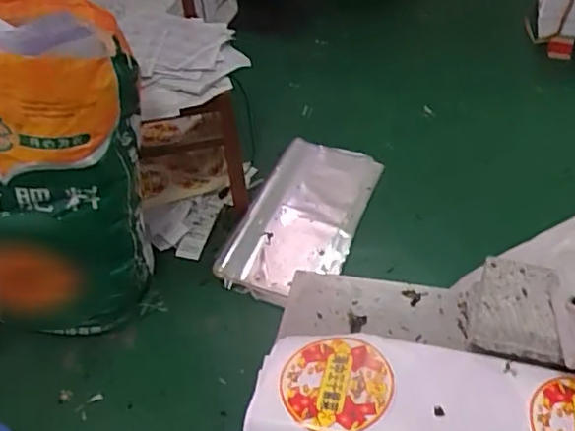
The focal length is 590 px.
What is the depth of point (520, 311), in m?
0.746
